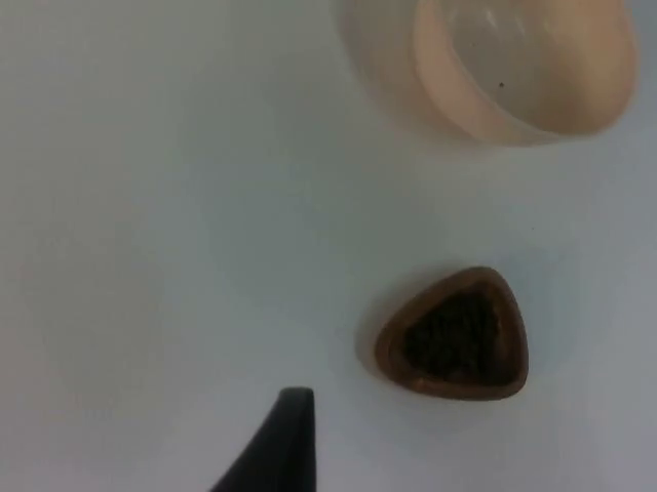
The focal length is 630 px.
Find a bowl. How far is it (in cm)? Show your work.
Pixel: (507, 369)
Endpoints: (380, 334), (525, 334)
Span in pixels = 525 - 380 = 145 px
Real span ≈ 8.8 cm
Depth = focal length * real span / span in pixels = 630 * 8.8 / 145 = 38.2 cm
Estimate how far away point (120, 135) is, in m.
0.321
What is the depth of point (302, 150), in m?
0.359
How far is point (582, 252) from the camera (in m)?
0.423
